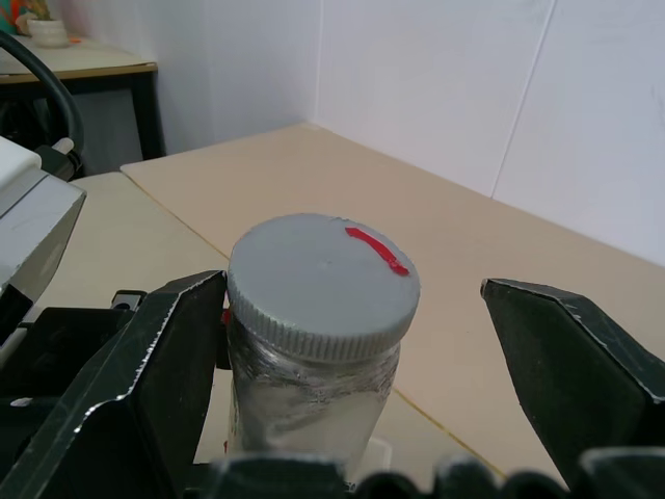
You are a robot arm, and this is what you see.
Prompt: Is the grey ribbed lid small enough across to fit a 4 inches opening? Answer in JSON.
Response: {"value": true}

